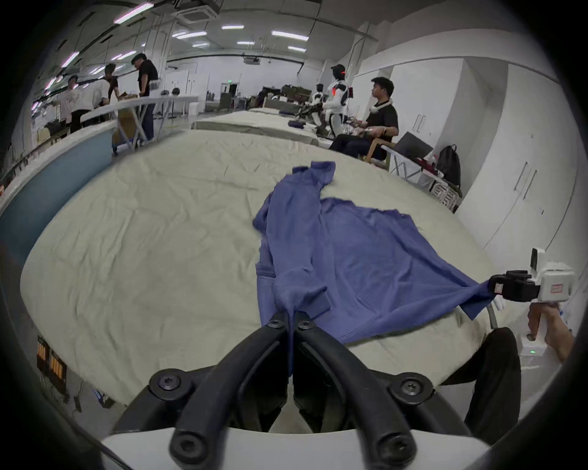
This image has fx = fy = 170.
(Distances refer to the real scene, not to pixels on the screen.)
The segment joining the spot at (320, 322) and the spot at (281, 131) has a length of 149 cm.
Of the pair the spot at (281, 131) and the spot at (196, 154), the one farther out is the spot at (281, 131).
Between the spot at (400, 275) and the spot at (320, 322), the lens is nearest to the spot at (320, 322).
